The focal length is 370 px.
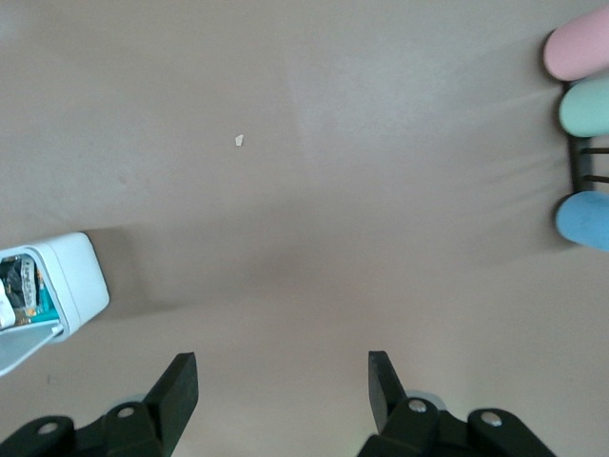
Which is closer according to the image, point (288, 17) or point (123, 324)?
point (288, 17)

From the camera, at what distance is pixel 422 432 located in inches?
3.82

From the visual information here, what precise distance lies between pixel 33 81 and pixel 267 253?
450mm

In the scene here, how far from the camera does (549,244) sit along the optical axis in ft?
1.869

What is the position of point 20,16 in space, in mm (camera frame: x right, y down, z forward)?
(-425, -316, 543)

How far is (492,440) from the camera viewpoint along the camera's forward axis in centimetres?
9.2

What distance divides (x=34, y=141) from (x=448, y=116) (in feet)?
2.126

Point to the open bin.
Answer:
(71,281)

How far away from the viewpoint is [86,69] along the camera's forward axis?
1.819 ft

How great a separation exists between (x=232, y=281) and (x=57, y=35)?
458 mm

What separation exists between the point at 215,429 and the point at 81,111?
0.607 m

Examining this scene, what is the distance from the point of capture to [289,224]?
0.592 m

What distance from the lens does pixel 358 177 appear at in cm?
56.6

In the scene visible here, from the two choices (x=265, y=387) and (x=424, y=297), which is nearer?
(x=424, y=297)

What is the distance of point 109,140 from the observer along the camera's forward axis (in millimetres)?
579

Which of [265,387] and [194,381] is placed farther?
[265,387]

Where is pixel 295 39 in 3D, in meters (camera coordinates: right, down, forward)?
(-0.016, -0.273, 0.524)

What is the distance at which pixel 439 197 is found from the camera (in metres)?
0.565
